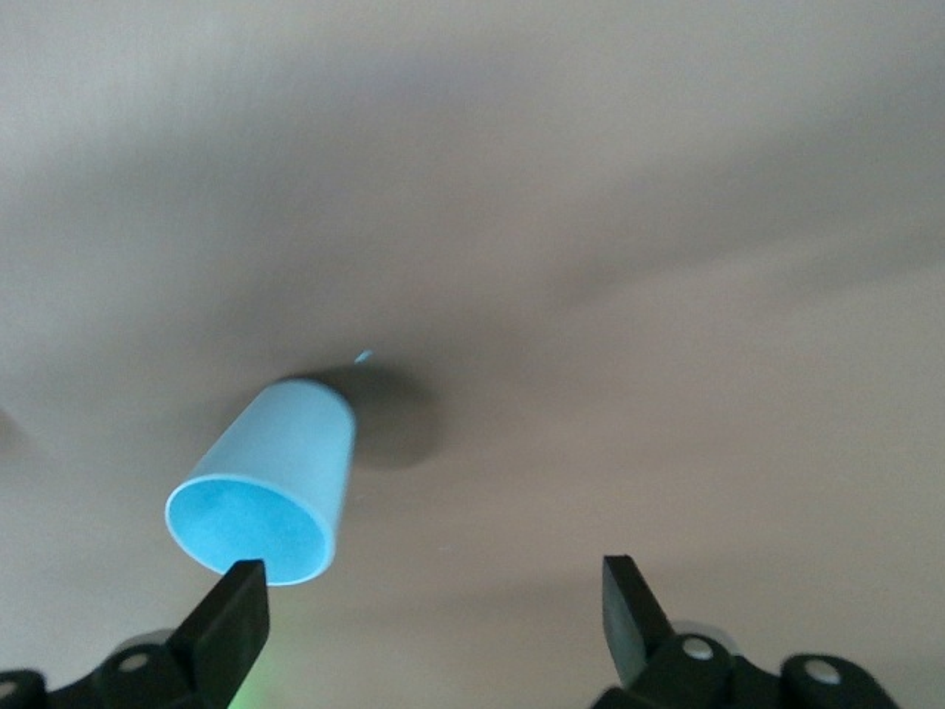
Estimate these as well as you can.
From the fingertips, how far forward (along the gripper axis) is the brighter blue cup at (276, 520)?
Looks like 0.112m.
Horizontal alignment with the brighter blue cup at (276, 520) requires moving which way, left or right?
From what I can see, left.
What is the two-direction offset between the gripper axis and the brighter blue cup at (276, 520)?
The gripper should go 0.085m to the left and 0.033m down.
